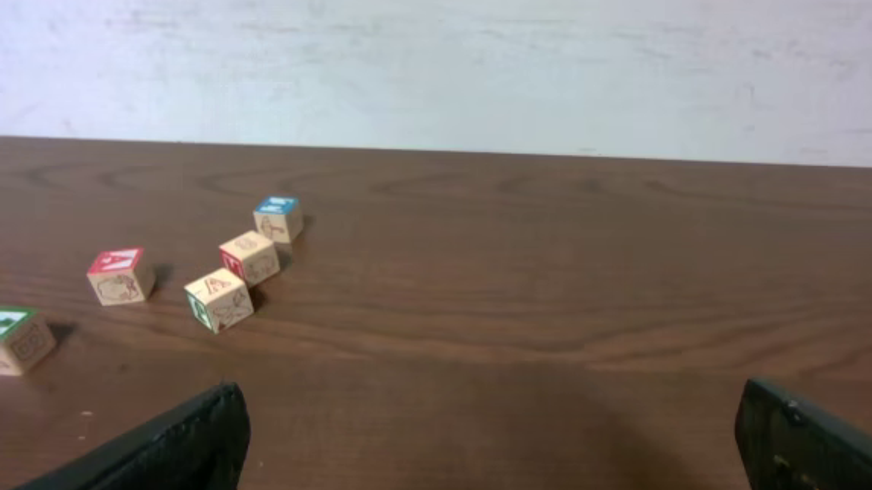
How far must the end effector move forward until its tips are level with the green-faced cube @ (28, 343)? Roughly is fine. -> 18 centimeters
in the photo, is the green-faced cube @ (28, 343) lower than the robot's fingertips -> No
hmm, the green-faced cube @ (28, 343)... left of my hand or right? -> Left
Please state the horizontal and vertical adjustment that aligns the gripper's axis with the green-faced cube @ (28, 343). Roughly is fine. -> 29 centimeters to the left, then 11 centimeters down
